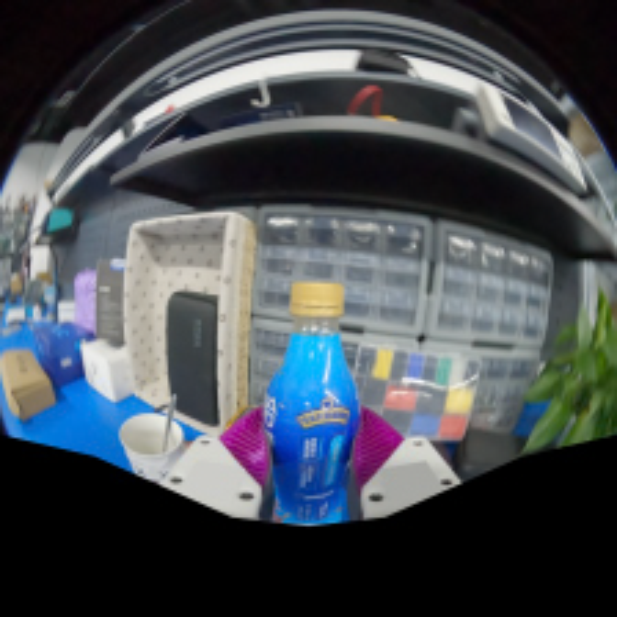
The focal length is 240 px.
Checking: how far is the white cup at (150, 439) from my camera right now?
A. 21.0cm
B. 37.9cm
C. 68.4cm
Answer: A
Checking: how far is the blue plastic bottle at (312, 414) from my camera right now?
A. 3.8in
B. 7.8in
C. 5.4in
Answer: A
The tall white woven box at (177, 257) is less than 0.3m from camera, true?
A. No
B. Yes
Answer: A
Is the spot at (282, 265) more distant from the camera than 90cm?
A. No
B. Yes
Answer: A
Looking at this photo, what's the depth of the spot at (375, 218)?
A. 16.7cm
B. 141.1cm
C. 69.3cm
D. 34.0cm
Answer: D
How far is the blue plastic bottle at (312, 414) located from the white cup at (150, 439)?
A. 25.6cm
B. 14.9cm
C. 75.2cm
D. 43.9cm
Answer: A
